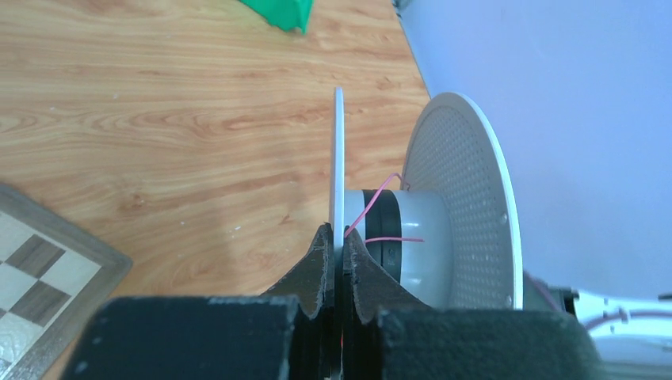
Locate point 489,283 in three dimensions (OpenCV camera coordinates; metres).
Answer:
(0.058, 0.035, 0.134)

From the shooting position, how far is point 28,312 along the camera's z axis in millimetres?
297

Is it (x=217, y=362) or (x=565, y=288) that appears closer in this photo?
(x=217, y=362)

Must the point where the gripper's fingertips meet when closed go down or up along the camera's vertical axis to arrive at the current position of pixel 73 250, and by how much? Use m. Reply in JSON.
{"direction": "down", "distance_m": 0.038}

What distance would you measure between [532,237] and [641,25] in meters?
0.469

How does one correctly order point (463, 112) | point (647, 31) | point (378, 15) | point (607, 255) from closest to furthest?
point (463, 112), point (647, 31), point (607, 255), point (378, 15)

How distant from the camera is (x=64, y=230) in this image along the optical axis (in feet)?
1.076

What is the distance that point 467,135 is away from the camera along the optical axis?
16.0 centimetres

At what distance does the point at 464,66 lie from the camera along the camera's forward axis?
0.862 meters

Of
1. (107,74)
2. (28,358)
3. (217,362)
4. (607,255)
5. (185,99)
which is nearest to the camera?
(217,362)

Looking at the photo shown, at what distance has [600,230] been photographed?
28.38 inches

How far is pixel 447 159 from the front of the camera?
0.181 m

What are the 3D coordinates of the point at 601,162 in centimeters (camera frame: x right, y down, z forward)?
(53.2, -6.3, 69.7)

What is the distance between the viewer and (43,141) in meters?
0.359

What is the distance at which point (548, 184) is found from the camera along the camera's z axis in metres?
0.776

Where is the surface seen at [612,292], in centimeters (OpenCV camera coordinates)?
(58.2, 21.4, 72.8)

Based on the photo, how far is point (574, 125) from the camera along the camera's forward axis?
716 millimetres

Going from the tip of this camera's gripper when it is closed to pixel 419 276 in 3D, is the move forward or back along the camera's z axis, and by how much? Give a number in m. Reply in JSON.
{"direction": "forward", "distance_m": 0.021}

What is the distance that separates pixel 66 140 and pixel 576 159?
87.9cm

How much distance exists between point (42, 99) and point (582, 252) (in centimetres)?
97.3

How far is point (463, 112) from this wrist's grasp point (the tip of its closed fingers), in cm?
8.3

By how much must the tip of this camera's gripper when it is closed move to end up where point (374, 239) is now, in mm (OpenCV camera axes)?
(17, 5, 20)

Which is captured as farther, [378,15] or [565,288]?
[378,15]

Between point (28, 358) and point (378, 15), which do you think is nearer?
point (28, 358)

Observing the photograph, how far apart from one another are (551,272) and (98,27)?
3.209 feet

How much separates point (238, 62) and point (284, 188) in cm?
21.6

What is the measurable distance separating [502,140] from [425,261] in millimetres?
765
